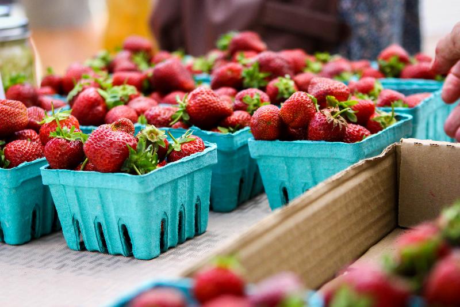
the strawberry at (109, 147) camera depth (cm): 78.3
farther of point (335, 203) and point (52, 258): point (52, 258)
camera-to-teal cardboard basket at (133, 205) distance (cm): 79.9
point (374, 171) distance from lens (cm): 76.7
